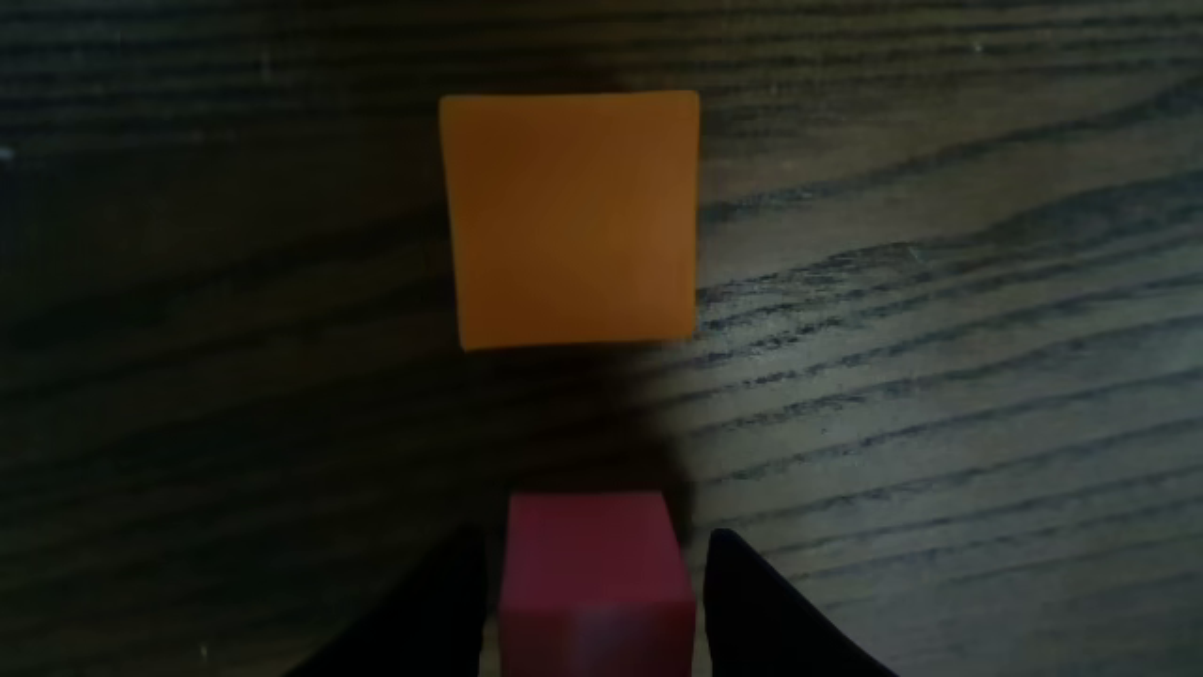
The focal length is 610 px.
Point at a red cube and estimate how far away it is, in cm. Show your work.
Position in the image: (593, 593)
Opposite edges: (502, 584), (690, 584)
Size in pixels = 690 - 502 = 188 px
True size ≈ 2.5 cm
Depth = focal length * true size / size in pixels = 610 * 2.5 / 188 = 8.1 cm
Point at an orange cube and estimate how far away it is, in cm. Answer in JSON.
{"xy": [570, 219], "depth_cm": 6.1}
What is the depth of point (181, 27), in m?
0.078
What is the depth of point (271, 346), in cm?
9.1
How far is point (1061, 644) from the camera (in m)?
0.118
